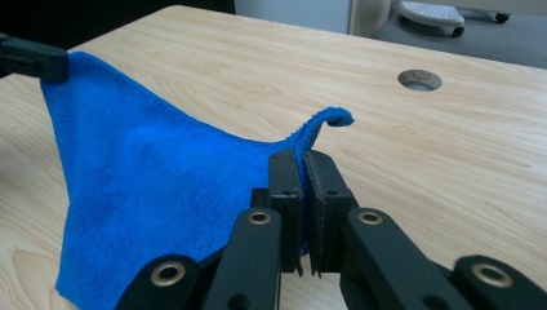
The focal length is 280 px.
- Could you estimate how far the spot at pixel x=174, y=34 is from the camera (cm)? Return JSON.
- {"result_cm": 51}
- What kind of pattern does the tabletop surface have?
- Light wood grain
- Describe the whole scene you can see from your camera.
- A blue cloth is stretched over a light wood-grain table, with one part pinched between the black jaws in front and a corner held by another black gripper at the left. The table has a round hole in its top, and behind it there is a grey floor with part of a wheeled object on it.
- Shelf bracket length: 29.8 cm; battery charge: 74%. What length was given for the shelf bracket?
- 29.8 cm
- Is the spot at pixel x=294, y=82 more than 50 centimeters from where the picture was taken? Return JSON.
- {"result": false}
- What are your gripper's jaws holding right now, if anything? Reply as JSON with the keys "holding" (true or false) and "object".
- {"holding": true, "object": "blue cloth"}
